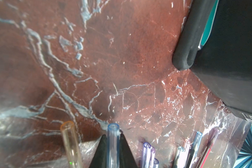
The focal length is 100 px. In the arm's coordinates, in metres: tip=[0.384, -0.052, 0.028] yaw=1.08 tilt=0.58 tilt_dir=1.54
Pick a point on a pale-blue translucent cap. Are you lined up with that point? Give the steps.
Pale-blue translucent cap: at (113, 145)
Spot straight below the gripper: (113, 138)
Gap right in the image ≈ -0.001 m
Gap up in the image ≈ -0.004 m
Image right, in the arm's axes = (cos(yaw), sin(yaw)) = (cos(1.08), sin(1.08)) = (0.471, 0.882)
Image up, in the arm's axes = (-sin(yaw), cos(yaw)) = (-0.882, 0.471)
Move = gap right · image right + gap up · image up = -0.001 · (0.471, 0.882) + (-0.004) · (-0.882, 0.471) = (0.003, -0.003) m
New position = tip + move = (0.384, -0.052) + (0.003, -0.003) = (0.387, -0.055) m
Distance to move = √(0.003² + (-0.003)²) = 0.004 m
Lined up (within 0.02 m)? 0.004 < 0.02, so yes
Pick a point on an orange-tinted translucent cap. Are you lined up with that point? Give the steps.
Orange-tinted translucent cap: at (69, 145)
Spot straight below the gripper: (113, 138)
Gap right in the image ≈ -0.035 m
Gap up in the image ≈ 0.005 m (measured in the arm's xy plane; from this camera angle, the point appears below the landing spot)
Image right, in the arm's axes = (cos(yaw), sin(yaw)) = (cos(1.08), sin(1.08)) = (0.471, 0.882)
Image up, in the arm's axes = (-sin(yaw), cos(yaw)) = (-0.882, 0.471)
Move = gap right · image right + gap up · image up = -0.035 · (0.471, 0.882) + 0.005 · (-0.882, 0.471) = (-0.021, -0.029) m
New position = tip + move = (0.384, -0.052) + (-0.021, -0.029) = (0.363, -0.081) m
Distance to move = √((-0.021)² + (-0.029)²) = 0.036 m
Lined up (within 0.02 m)? 0.036 ≥ 0.02, so no
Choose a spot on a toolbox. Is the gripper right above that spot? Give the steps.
Toolbox: at (230, 58)
Spot straight below the gripper: (113, 138)
Gap right in the image ≈ 0.125 m
Gap up in the image ≈ 0.065 m
Image right, in the arm's axes = (cos(yaw), sin(yaw)) = (cos(1.08), sin(1.08)) = (0.471, 0.882)
Image up, in the arm's axes = (-sin(yaw), cos(yaw)) = (-0.882, 0.471)
Move = gap right · image right + gap up · image up = 0.125 · (0.471, 0.882) + 0.065 · (-0.882, 0.471) = (0.002, 0.141) m
New position = tip + move = (0.384, -0.052) + (0.002, 0.141) = (0.386, 0.089) m
Distance to move = √(0.002² + 0.141²) = 0.141 m
Lined up (within 0.02 m)? 0.141 ≥ 0.02, so no
